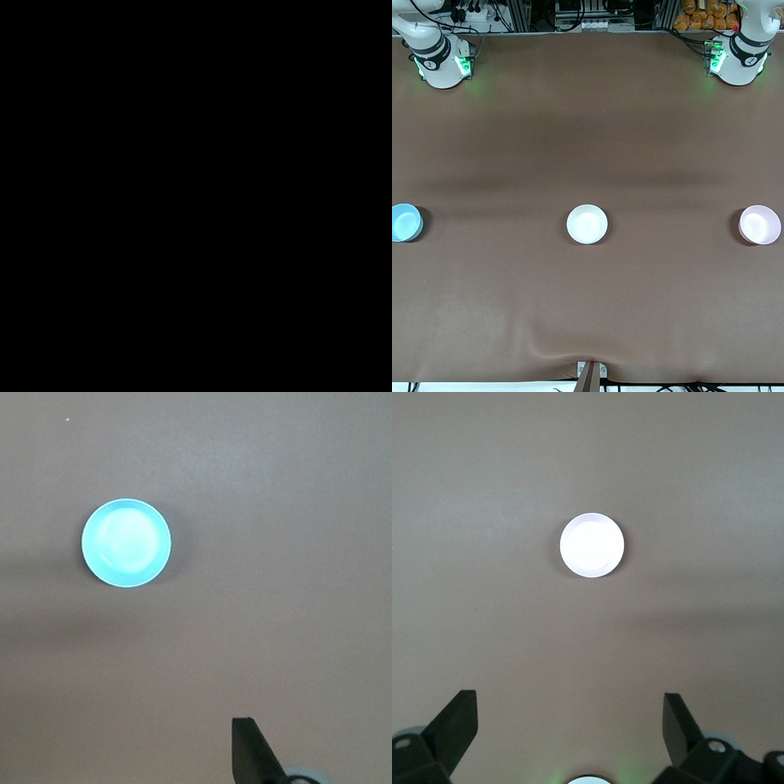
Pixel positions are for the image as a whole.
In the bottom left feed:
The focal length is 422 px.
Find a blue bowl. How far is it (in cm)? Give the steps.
Position in the image: (126, 544)
Endpoints: (125, 498), (125, 588)
Apparent size = 588 - 498 = 90 px
True size ≈ 12.4 cm
Depth = focal length × true size / apparent size = 422 × 12.4 / 90 = 58.1 cm
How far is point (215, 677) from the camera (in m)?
0.647
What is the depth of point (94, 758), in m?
0.672
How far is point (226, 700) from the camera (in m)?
0.653
